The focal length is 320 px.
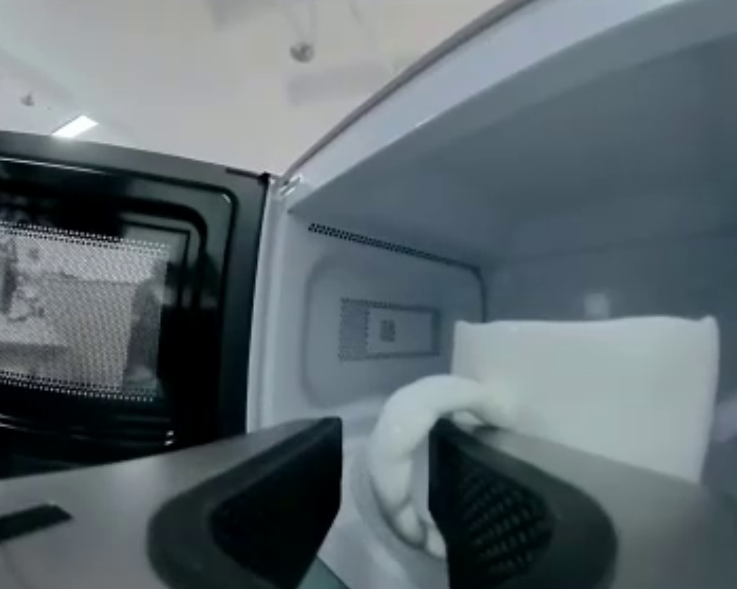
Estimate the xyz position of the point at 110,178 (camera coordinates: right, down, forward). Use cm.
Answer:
(-17.5, -7.4, 17.3)

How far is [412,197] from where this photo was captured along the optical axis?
0.200 metres

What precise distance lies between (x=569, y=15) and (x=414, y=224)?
0.609 ft

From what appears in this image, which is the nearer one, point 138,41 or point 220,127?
point 138,41

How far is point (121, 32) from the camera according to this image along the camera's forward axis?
159.6 centimetres

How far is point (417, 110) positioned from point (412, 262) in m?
0.196

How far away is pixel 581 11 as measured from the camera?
0.060 m

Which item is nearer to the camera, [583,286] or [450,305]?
[583,286]

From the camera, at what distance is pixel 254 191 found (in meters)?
0.219

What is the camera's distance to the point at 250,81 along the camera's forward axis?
9.621 ft

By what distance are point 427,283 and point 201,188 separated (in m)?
0.229

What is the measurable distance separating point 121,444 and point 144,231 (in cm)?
15.0

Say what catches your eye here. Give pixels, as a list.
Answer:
- white cup (581,389)

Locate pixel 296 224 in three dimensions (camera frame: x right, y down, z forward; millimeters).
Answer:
(-53, -50, 225)

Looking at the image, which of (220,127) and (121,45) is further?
(220,127)

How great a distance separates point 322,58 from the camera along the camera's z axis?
2815 mm

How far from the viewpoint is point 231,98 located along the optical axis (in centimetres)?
279.9

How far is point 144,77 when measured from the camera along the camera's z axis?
6.363 feet
